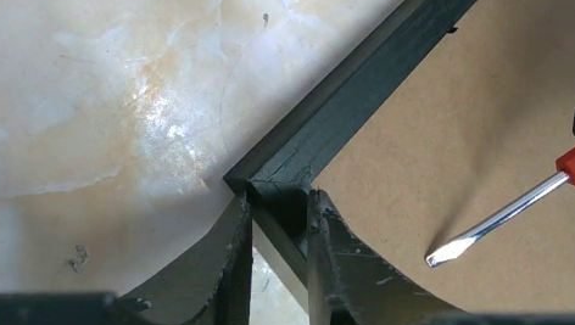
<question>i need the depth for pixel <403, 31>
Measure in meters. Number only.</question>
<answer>0.183</answer>
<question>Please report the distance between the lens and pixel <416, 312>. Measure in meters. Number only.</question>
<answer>0.074</answer>
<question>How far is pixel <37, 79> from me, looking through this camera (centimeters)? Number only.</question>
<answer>12.5</answer>
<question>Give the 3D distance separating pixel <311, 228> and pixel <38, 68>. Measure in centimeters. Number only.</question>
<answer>7.6</answer>
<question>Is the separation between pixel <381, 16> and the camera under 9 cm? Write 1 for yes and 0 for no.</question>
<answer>0</answer>
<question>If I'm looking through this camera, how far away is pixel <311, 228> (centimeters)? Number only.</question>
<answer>11.8</answer>
